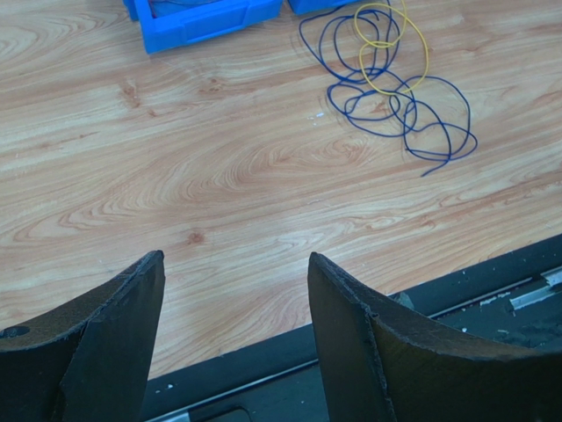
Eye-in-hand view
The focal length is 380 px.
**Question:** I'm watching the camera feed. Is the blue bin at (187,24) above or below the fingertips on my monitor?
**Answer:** above

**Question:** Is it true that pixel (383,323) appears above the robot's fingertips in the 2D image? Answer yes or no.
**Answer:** no

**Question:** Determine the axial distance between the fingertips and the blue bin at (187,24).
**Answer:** 30.3 centimeters

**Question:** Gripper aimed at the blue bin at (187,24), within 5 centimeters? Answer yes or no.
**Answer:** no

